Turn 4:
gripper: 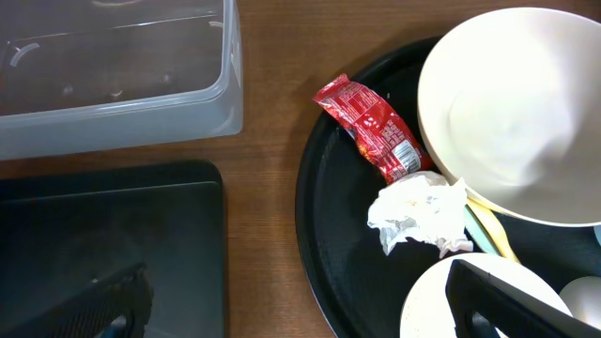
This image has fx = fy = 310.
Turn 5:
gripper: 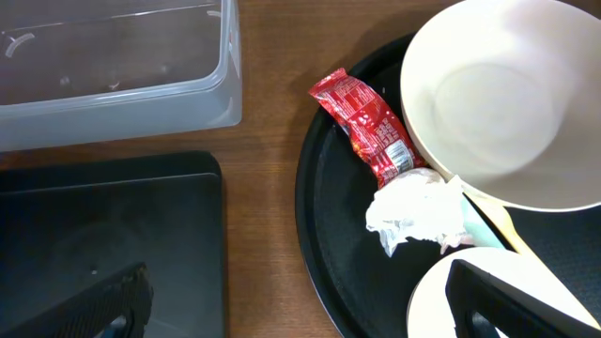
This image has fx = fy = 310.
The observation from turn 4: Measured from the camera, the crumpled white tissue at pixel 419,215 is two hundred forty-eight millimetres away.
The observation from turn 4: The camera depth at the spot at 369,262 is two hundred sixty-eight millimetres.
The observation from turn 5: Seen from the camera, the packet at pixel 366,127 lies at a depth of two hundred seventy-three millimetres.
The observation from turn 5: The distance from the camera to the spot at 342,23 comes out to three hundred forty-six millimetres.
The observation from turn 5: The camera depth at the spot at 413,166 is two hundred sixty-seven millimetres.
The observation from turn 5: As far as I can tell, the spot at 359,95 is two hundred seventy-six millimetres from the camera.
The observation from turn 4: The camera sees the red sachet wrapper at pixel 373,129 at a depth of two hundred seventy-seven millimetres.
